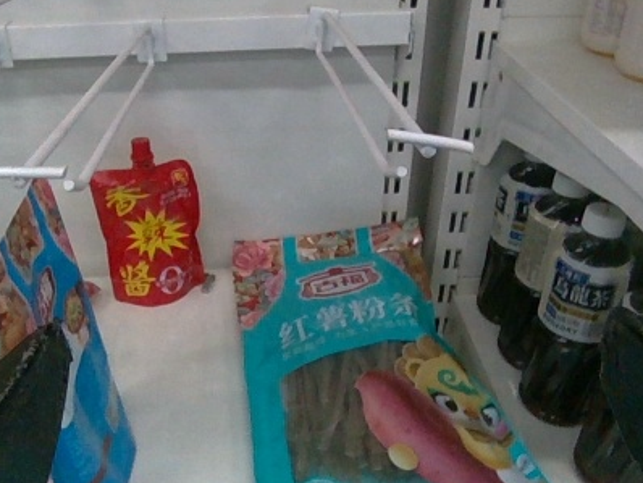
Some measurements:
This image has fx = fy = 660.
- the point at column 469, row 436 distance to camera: 474 mm
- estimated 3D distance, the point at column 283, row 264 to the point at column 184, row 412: 194 mm
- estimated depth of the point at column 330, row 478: 448 mm
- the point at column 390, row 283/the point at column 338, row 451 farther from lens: the point at column 390, row 283
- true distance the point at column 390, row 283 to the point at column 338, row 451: 187 mm
